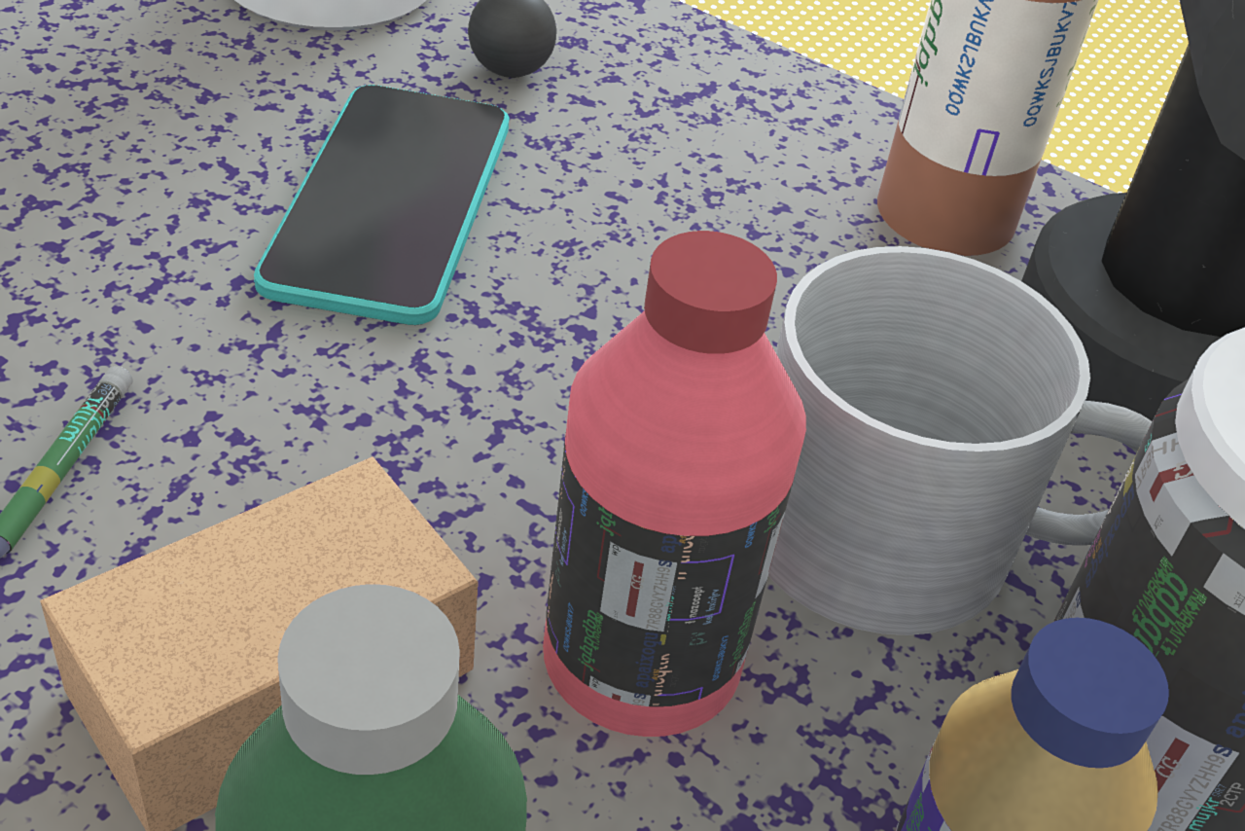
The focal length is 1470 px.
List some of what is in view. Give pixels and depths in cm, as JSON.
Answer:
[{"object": "box", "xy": [221, 623], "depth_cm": 38.6}, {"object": "mug", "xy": [941, 377], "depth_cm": 49.8}]

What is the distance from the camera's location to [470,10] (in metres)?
0.711

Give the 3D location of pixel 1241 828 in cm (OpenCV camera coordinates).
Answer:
(16.9, 11.3, 40.1)

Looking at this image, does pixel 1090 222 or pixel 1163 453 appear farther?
pixel 1090 222

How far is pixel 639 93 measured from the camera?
2.206 feet

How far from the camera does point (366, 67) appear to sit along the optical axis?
66.5 cm

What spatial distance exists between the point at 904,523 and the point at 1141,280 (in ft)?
0.558

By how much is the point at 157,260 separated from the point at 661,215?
200 mm

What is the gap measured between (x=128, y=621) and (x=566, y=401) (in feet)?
0.608

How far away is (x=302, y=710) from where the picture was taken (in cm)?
23.7

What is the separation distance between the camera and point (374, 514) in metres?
0.419

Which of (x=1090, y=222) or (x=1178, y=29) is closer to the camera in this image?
(x=1090, y=222)

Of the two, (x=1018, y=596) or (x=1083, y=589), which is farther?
(x=1018, y=596)

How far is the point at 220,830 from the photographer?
10.62 inches

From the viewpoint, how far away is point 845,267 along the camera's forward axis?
1.517 feet

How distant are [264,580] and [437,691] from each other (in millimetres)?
169

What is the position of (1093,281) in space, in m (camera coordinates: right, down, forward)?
(0.175, -0.050, 0.546)

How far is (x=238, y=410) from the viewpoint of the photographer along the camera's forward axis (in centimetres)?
50.2
